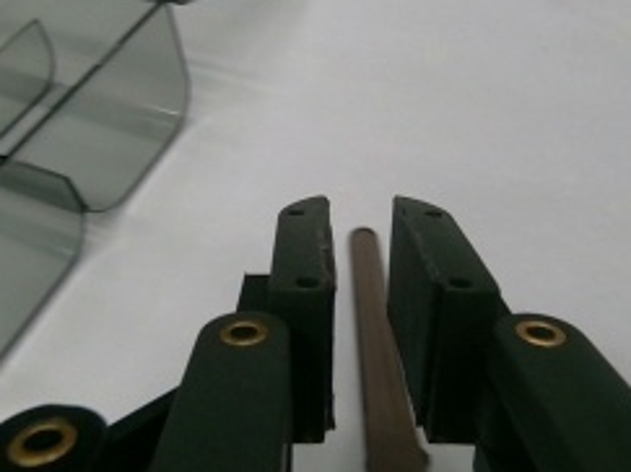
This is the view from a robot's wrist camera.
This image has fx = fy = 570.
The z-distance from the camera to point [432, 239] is 3 inches.
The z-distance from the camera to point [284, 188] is 7 inches.
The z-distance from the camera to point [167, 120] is 7 inches.
